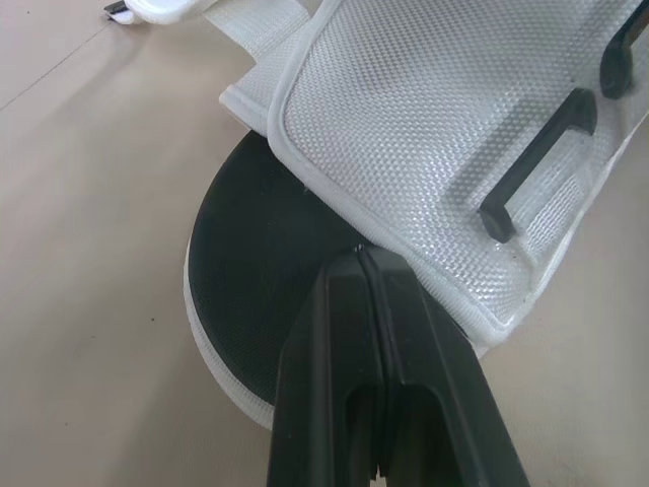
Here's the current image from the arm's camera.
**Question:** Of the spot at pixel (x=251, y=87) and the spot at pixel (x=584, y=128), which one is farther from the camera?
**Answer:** spot at pixel (x=251, y=87)

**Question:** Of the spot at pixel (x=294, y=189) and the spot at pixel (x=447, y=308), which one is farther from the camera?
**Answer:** spot at pixel (x=294, y=189)

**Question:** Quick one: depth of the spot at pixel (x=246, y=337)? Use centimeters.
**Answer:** 9.2

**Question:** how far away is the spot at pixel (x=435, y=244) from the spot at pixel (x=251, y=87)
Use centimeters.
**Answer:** 7.4

